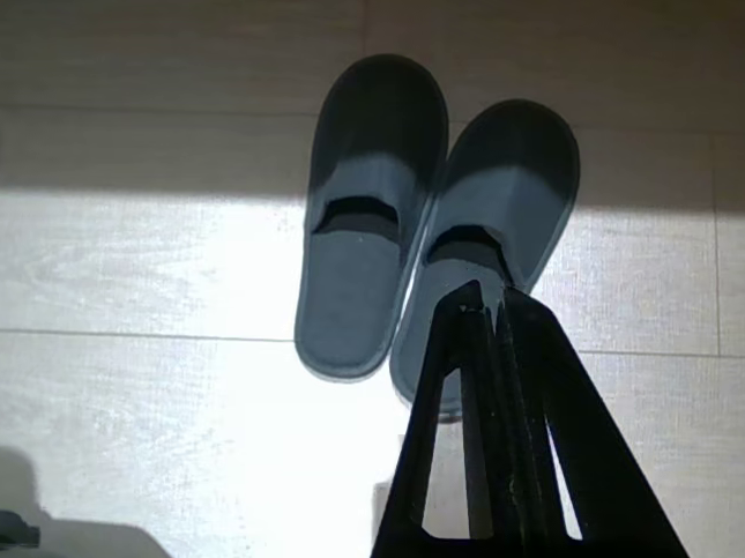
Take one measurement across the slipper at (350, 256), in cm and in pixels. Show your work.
Actual size ≈ 27.3 cm
Edge pixels: (321, 375), (401, 56)
Size in pixels = √((401 − 321)² + (375 − 56)²) = 329 px
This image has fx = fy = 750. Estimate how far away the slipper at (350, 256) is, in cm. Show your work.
Depth = focal length × actual size / size in pixels = 750 × 27.3 / 329 = 62.2 cm
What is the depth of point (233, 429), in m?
0.607
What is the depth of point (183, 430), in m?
0.606
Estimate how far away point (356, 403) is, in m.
0.612
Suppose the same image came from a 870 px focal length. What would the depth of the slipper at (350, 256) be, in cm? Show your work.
Depth = focal length × actual size / size in pixels = 870 × 27.3 / 329 = 72.2 cm
